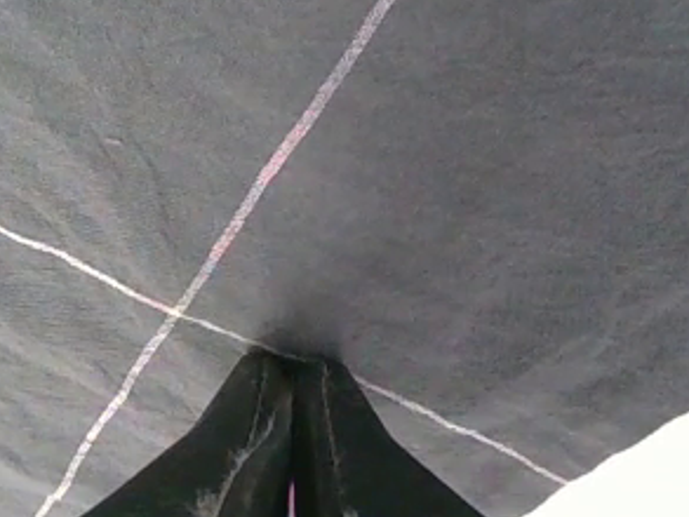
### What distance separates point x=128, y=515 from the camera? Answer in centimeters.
Around 7.9 centimeters.

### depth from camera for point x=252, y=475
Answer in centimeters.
It's 9.0 centimeters away.

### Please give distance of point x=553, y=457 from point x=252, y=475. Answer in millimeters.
About 88 millimeters, straight-line.

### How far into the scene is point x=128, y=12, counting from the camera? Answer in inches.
It's 4.2 inches away.

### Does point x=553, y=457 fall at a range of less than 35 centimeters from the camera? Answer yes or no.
yes

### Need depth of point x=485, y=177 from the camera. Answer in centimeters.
Maybe 11.9 centimeters.

